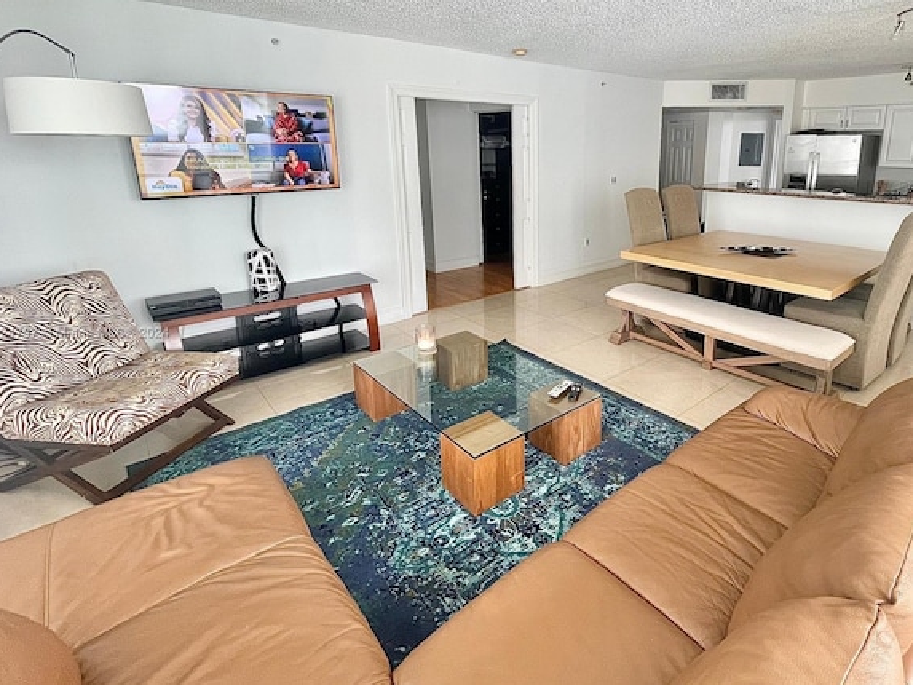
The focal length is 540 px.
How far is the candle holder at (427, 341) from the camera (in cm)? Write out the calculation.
Edges: (425, 323), (427, 356)
True size ≈ 19.3 cm
Apparent size = sqrt((427 - 425)^2 + (356 - 323)^2) = 33 px
Depth = focal length * true size / apparent size = 540 * 19.3 / 33 = 315.8 cm
